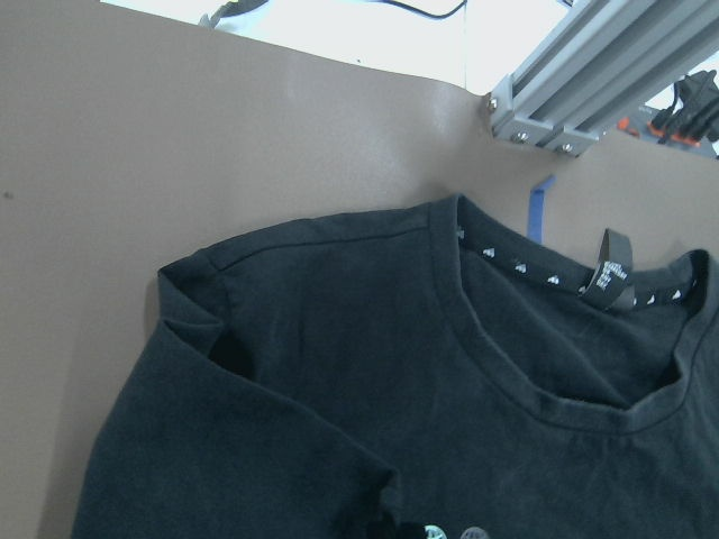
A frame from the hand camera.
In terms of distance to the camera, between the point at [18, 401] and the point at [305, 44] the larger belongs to the point at [305, 44].
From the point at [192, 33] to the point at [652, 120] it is 0.410 metres.
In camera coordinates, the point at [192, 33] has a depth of 0.286 metres.
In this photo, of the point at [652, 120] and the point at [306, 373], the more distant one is the point at [652, 120].
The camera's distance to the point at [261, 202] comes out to 0.273 metres.
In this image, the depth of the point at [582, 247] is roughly 0.326 metres.
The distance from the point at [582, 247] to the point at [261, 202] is 0.199 metres.
